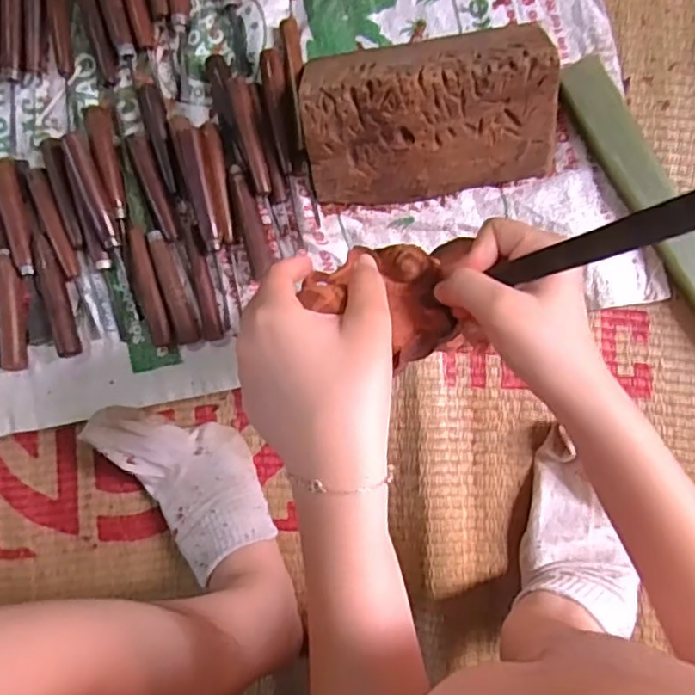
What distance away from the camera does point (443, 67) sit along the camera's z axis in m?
0.491

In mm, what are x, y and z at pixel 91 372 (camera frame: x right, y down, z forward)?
(-245, 24, 599)

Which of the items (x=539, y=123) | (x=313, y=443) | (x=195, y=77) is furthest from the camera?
(x=195, y=77)

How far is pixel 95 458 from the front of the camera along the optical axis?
1.984 feet

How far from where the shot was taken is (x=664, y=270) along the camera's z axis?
531 mm

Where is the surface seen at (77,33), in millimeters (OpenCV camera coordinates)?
(-256, -298, 594)

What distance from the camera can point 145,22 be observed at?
58.2 cm

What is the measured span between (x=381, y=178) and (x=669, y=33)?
0.898 feet

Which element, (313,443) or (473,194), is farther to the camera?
(473,194)

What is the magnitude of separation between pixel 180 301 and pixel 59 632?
36.9 centimetres

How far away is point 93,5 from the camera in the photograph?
0.584 m

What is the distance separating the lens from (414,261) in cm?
37.3

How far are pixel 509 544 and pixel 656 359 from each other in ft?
0.672

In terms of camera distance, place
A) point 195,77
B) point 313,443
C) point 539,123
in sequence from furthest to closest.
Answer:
point 195,77
point 539,123
point 313,443

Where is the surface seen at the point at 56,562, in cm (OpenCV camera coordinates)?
(-28.1, 20.8, 60.5)

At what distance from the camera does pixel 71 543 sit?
602 millimetres

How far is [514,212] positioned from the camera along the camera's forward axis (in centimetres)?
54.8

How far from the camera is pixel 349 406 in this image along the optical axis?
11.31 inches

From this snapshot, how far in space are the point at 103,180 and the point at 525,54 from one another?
381 mm

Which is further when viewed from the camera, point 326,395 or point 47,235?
point 47,235

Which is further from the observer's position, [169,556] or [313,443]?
[169,556]

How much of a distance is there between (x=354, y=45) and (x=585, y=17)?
200 millimetres

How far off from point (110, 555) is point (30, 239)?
1.019ft
